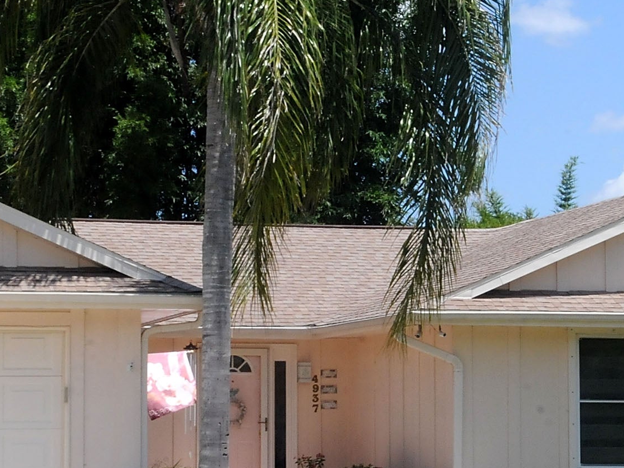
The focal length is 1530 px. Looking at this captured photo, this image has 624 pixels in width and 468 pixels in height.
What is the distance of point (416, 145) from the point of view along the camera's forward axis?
15.2 meters

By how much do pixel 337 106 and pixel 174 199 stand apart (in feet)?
55.5

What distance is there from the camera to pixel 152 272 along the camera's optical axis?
52.0ft

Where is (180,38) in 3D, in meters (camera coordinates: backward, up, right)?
(-15.76, 2.01, -1.35)

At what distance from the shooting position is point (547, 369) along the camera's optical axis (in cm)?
1826

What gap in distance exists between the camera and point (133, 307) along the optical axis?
50.8 feet

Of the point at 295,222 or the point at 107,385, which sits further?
the point at 295,222

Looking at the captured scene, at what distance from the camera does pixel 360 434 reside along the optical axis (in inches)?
824

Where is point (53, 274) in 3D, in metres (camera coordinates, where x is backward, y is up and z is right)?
(-15.69, -0.42, -2.66)

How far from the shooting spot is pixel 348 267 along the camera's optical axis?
22771 millimetres

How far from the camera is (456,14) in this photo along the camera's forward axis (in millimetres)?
14553

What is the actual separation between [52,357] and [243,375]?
5.02 m

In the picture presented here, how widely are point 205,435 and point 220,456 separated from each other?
25cm

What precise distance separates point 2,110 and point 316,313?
37.9 feet

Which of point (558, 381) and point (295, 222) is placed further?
point (295, 222)

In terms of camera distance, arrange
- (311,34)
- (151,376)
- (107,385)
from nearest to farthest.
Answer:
(311,34) < (107,385) < (151,376)

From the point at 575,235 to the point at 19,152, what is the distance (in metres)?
6.95

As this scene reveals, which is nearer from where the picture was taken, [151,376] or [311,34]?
[311,34]

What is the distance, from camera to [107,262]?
52.2 feet

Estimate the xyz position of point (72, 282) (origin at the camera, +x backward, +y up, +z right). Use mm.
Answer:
(-15440, -495, -2426)

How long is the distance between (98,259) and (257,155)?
3.51m

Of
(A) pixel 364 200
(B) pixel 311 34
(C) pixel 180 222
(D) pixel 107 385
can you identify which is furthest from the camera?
(A) pixel 364 200

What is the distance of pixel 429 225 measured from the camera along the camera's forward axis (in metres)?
15.4
